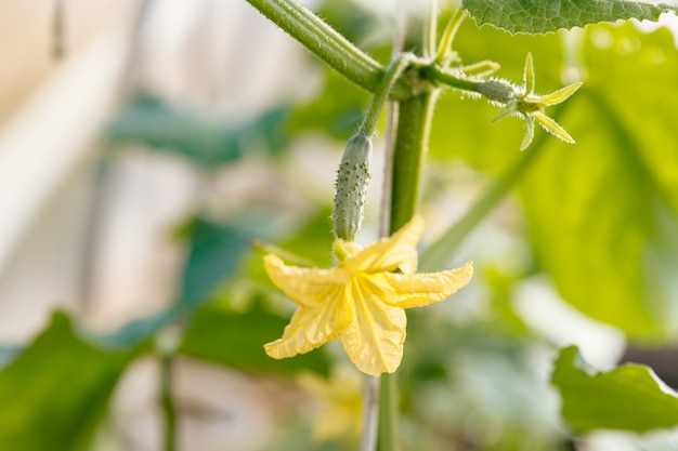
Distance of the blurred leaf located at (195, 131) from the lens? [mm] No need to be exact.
637 millimetres

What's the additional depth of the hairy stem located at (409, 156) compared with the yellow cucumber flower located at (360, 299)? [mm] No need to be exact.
44 millimetres

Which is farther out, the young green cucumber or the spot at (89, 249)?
the spot at (89, 249)

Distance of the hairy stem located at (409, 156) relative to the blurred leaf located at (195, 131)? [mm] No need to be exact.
357 millimetres

